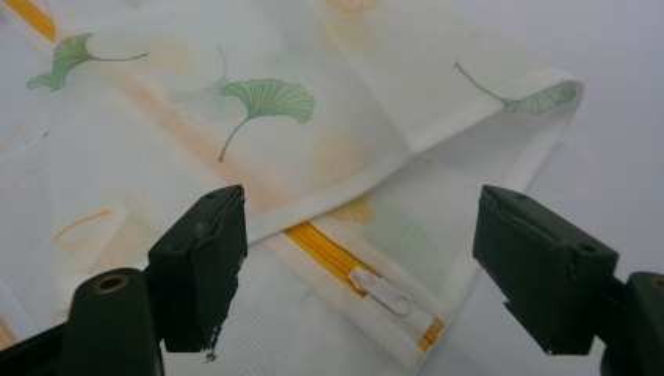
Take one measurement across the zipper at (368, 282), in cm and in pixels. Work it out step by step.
Real size ≈ 6.9 cm
Opposite edges: (299, 225), (436, 339)
Apparent size = √((436 - 299)² + (339 - 225)²) = 178 px
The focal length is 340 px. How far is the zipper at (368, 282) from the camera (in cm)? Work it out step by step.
Depth = focal length · real size / apparent size = 340 · 6.9 / 178 = 13.2 cm
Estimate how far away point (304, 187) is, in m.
0.159
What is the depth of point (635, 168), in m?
0.169
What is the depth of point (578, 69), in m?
0.209
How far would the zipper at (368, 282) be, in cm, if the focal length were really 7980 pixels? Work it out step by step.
Depth = focal length · real size / apparent size = 7980 · 6.9 / 178 = 309.3 cm
